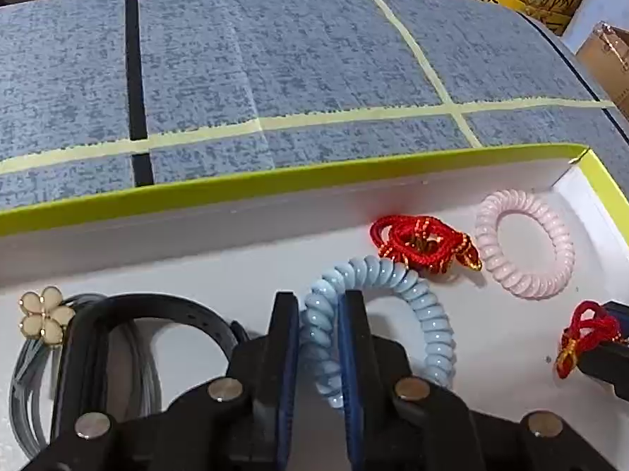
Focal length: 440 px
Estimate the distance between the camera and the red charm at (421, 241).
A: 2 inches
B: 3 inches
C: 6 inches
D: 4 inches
C
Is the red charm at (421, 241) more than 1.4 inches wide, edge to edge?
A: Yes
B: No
B
